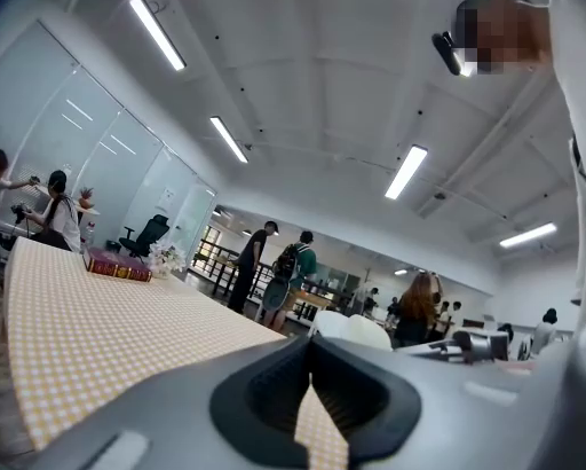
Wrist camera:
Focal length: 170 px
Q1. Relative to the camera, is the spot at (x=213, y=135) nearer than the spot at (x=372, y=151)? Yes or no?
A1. No

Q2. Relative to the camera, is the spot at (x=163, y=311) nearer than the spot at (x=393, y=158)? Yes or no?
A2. Yes

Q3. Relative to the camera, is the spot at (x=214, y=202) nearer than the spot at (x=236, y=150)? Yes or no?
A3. No

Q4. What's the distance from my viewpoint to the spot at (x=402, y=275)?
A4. Approximately 4.02 meters

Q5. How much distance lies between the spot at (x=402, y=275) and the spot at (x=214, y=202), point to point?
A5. Approximately 5.45 meters

